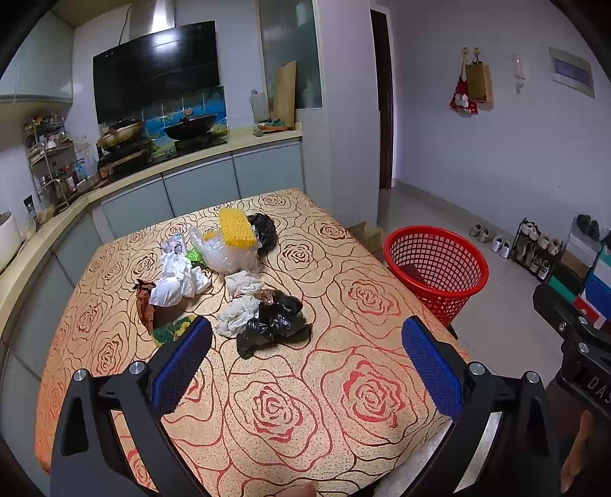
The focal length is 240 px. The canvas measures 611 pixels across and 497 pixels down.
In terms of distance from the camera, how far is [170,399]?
62 mm

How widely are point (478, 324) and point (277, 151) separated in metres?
1.397

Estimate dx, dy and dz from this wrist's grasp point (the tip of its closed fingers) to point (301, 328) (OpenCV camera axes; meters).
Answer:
(-0.004, 0.056, 0.145)

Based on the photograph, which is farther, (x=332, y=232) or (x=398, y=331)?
(x=332, y=232)

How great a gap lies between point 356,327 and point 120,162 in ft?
4.151

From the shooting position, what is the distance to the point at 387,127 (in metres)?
2.073

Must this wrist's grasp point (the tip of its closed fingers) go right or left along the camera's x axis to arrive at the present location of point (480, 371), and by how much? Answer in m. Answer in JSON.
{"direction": "right", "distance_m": 0.063}

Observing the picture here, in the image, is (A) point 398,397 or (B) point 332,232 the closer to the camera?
(A) point 398,397

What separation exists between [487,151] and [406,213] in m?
0.953

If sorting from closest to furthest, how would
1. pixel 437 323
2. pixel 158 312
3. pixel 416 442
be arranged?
1. pixel 416 442
2. pixel 437 323
3. pixel 158 312

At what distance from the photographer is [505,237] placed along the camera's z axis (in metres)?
1.391

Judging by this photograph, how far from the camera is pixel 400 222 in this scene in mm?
1814

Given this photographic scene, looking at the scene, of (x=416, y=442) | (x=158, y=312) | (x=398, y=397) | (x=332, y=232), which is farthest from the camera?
(x=332, y=232)

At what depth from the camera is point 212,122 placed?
111.5 centimetres

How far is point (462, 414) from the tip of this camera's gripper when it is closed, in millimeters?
98

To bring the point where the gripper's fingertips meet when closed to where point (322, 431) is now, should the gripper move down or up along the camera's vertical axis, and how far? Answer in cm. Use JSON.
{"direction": "down", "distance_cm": 12.9}

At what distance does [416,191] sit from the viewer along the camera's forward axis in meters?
2.237

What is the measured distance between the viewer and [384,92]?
1.847 meters

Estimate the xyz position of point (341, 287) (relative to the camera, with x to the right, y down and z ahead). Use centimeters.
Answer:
(5.2, 4.8, 33.0)

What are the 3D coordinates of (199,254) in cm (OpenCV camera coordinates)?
(-18.3, 0.1, 38.1)

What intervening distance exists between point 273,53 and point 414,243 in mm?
1466

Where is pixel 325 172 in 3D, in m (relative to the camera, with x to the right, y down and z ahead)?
(0.098, -0.398, 1.110)

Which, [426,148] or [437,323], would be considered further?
[426,148]

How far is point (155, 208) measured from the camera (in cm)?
98.2

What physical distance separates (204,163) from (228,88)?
0.752 m

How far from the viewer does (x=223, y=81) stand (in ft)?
4.014

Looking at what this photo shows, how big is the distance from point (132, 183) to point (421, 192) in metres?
2.427
